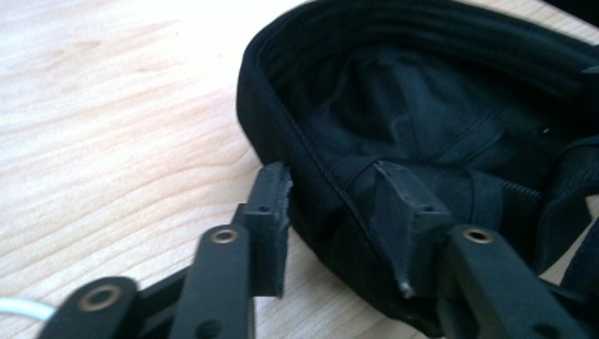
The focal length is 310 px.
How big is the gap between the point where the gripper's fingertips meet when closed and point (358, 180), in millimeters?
23

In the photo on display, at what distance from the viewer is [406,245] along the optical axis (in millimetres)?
76

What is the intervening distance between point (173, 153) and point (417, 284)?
0.150 m

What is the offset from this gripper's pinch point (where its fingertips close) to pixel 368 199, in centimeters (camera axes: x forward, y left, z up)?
(1.1, -1.7, -0.6)

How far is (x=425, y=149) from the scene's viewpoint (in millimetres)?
175

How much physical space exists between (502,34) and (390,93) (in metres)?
0.072

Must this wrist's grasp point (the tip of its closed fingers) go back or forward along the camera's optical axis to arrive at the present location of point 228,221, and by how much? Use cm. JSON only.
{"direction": "forward", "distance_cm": 4.3}

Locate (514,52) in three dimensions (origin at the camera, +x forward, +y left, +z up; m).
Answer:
(0.179, -0.128, 0.069)

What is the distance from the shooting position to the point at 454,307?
0.065m

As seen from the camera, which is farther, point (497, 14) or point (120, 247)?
point (497, 14)

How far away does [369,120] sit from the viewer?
0.603 ft

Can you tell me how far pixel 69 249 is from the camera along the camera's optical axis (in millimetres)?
144

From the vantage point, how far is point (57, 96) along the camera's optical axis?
20.0 cm

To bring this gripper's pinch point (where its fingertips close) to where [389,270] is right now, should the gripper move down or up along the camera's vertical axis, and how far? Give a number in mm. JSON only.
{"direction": "down", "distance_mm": 21}

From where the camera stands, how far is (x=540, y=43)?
0.169 metres

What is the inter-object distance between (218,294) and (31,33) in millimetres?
298

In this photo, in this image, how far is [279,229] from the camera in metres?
0.076

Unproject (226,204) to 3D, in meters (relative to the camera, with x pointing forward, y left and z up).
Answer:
(0.161, 0.037, -0.018)

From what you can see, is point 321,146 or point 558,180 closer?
point 558,180

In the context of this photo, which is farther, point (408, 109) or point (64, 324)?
point (408, 109)

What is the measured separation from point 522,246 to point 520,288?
0.092 meters

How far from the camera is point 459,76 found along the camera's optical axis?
20.1 cm

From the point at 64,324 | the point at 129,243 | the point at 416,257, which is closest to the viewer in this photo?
the point at 64,324

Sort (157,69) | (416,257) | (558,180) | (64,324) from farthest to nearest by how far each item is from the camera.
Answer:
1. (157,69)
2. (558,180)
3. (416,257)
4. (64,324)

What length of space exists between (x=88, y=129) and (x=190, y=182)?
3.10 inches

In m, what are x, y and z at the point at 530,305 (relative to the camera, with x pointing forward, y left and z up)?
(0.048, -0.037, -0.022)

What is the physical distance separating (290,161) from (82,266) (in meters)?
0.113
